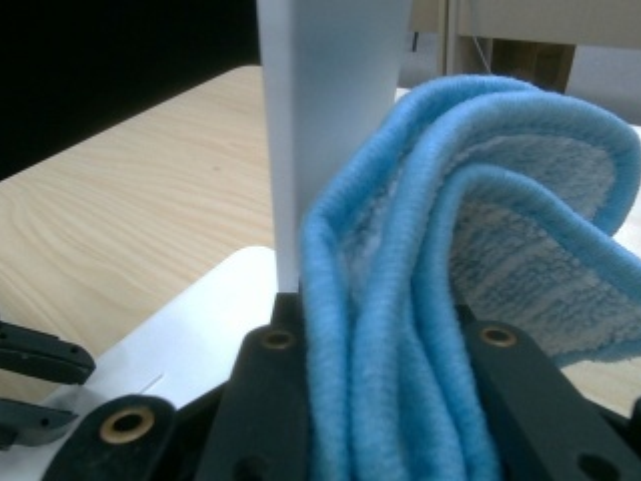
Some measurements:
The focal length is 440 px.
- Which of these two is further from the camera: the spot at pixel (263, 353), the spot at pixel (205, 341)?
(1) the spot at pixel (263, 353)
(2) the spot at pixel (205, 341)
- 2
- Checking: how far is the folded blue cloth @ (421, 301) from my camera right now?
(1) 139 mm
(2) 79 mm
- 2
- How much further away from here is the spot at pixel (245, 129) than the spot at pixel (197, 343)?
(1) 349 mm
(2) 209 mm
(3) 125 mm
- 2
- Compute the norm of the vector from the folded blue cloth @ (421, 301) to the spot at pixel (197, 343).
(1) 166 mm
(2) 81 mm
- 1
- Where along the depth axis is the spot at pixel (39, 181), counting from the camera?
(1) 405 mm
(2) 887 mm
(3) 599 mm
- 1
- what is distance of the spot at pixel (493, 385) to the camera
(1) 63 mm
(2) 14 mm
(3) 30 mm
- 1
